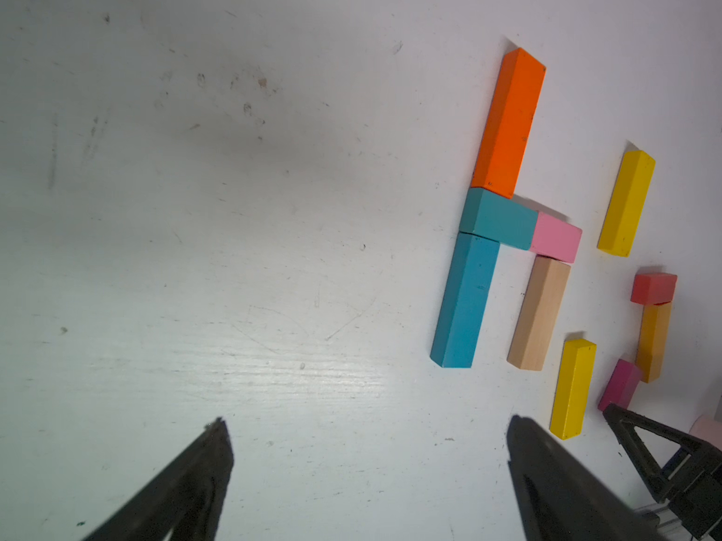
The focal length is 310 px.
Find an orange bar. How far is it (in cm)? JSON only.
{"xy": [521, 76], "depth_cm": 21.0}
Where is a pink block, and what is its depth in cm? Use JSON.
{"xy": [555, 236], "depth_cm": 25.1}
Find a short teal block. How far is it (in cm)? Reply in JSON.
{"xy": [475, 256], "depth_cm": 21.7}
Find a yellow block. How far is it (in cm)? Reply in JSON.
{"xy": [636, 171], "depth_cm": 29.0}
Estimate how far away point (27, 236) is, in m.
0.127
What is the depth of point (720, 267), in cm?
44.1
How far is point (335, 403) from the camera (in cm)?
20.2
